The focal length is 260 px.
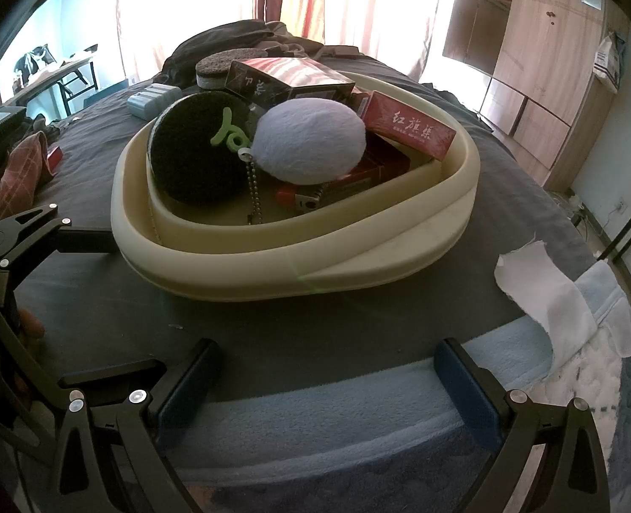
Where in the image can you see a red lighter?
(298, 200)

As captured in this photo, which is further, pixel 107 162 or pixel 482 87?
pixel 482 87

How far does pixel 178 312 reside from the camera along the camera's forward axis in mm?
129

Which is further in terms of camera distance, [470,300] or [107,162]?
[107,162]

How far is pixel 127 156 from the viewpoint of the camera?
125 millimetres

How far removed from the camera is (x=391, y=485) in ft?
0.26

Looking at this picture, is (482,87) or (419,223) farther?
(482,87)

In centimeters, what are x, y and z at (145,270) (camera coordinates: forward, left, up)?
(8.8, 6.6, -0.5)

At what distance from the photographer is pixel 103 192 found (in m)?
0.19

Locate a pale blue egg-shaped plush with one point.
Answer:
[311,140]

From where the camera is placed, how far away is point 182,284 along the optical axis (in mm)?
87

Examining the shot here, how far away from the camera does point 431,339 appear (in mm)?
120

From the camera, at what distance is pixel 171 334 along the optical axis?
0.397 feet

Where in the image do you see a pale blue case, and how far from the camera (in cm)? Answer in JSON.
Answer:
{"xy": [152, 98], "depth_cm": 30.0}

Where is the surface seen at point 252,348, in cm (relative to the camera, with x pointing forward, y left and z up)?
(11.8, 3.0, -4.3)

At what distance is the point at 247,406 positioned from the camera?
0.10m

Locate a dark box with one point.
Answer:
[280,79]

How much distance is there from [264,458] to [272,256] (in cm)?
8.5

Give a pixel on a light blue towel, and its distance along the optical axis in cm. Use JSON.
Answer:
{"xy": [323, 422], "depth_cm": 9.8}

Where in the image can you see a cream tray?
(366, 266)

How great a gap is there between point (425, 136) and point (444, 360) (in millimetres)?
119

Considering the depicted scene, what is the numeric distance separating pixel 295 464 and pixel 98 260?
18.5 centimetres
